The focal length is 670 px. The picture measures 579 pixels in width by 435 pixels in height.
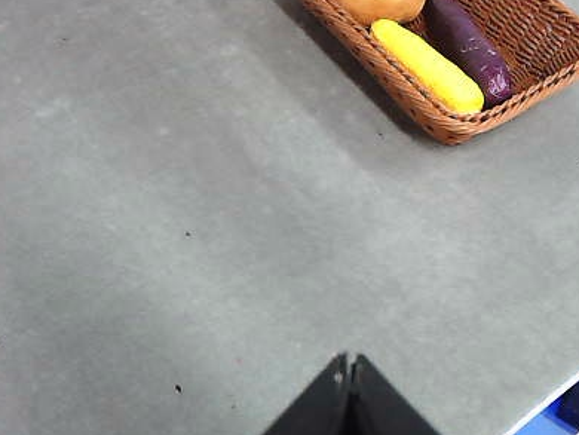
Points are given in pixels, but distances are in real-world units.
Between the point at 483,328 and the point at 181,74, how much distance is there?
1.111 ft

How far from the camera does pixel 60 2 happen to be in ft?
2.138

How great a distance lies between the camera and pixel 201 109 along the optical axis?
0.587m

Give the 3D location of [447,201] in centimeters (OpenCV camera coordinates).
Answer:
(13.0, -1.4, 54.5)

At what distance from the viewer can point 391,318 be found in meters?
0.482

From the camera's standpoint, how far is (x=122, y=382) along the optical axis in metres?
0.446

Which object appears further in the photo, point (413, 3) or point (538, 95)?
point (413, 3)

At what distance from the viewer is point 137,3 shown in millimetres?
659

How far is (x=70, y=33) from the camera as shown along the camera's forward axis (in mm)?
629

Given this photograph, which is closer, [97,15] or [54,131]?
[54,131]

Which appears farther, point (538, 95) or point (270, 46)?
point (270, 46)

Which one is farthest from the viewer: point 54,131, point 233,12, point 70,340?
point 233,12

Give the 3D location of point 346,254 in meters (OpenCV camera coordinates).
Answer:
(0.043, 0.028, 0.511)

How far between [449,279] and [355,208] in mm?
94

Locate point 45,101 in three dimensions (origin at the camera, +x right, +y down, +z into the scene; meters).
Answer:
(-0.199, -0.095, 0.582)

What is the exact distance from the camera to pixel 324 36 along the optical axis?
25.55 inches

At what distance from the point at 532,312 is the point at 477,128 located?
150 mm

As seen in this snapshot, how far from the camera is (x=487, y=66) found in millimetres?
568

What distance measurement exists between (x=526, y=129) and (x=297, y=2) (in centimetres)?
25.6

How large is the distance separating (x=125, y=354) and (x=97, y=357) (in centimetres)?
1.8

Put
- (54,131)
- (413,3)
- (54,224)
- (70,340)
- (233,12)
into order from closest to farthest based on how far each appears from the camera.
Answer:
(70,340) → (54,224) → (54,131) → (413,3) → (233,12)

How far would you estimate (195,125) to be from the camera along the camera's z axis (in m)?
0.577

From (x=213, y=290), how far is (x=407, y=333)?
14.3 cm
